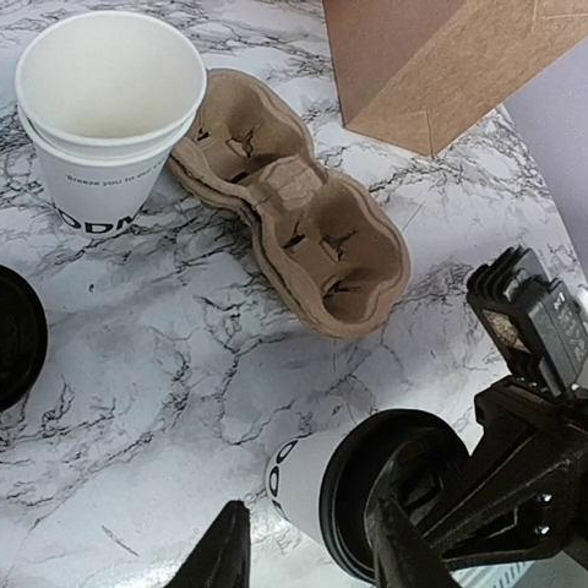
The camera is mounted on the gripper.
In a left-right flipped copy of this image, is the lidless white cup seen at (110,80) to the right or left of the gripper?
right
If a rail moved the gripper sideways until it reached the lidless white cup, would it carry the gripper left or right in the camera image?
left
